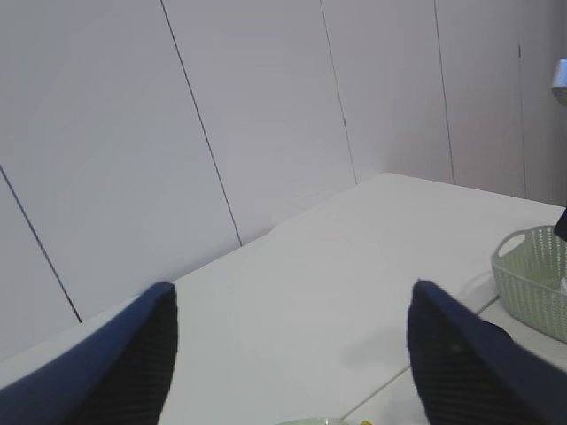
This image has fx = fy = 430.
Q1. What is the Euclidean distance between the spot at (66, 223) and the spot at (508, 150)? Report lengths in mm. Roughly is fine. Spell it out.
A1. One thousand four hundred ninety-eight millimetres.

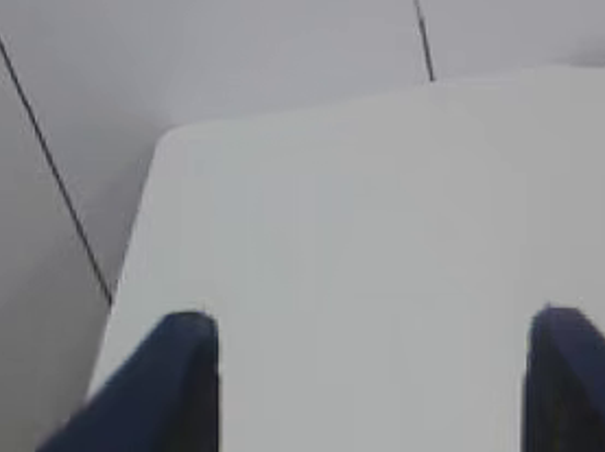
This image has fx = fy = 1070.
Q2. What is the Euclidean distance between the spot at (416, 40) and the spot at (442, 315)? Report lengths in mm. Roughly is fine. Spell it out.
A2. Three hundred twenty-eight millimetres.

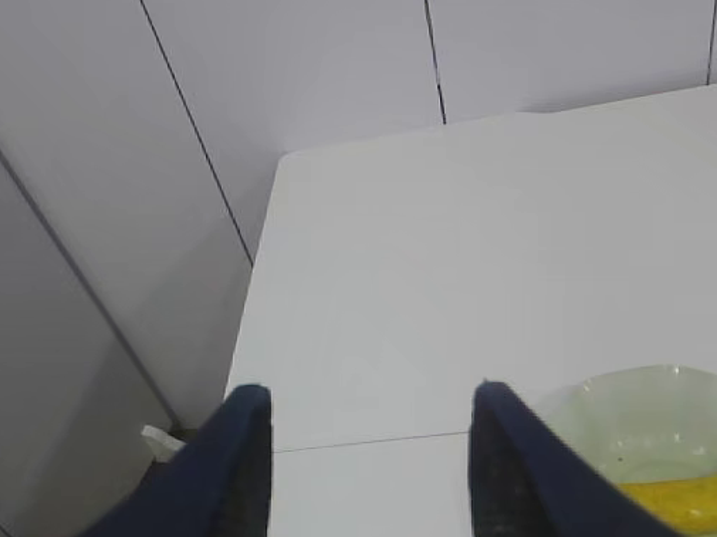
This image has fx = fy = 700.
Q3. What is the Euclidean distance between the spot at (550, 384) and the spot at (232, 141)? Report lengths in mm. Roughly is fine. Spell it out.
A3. Six hundred eighty-six millimetres.

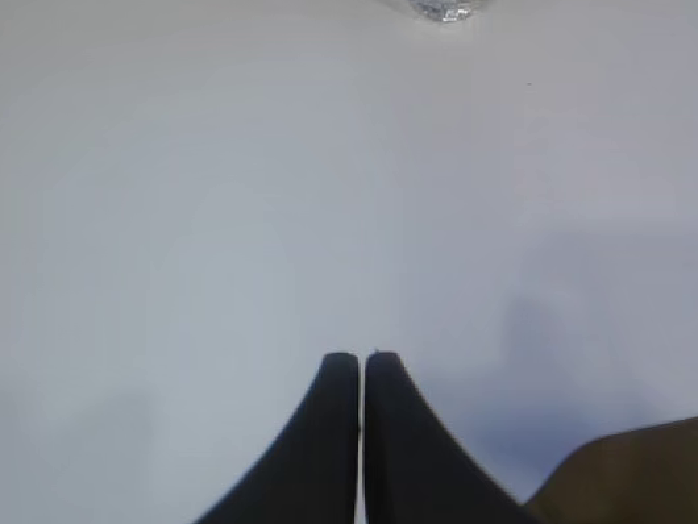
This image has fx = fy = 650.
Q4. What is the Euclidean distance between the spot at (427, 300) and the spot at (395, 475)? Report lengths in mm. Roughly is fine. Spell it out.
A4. Two hundred fifty-two millimetres.

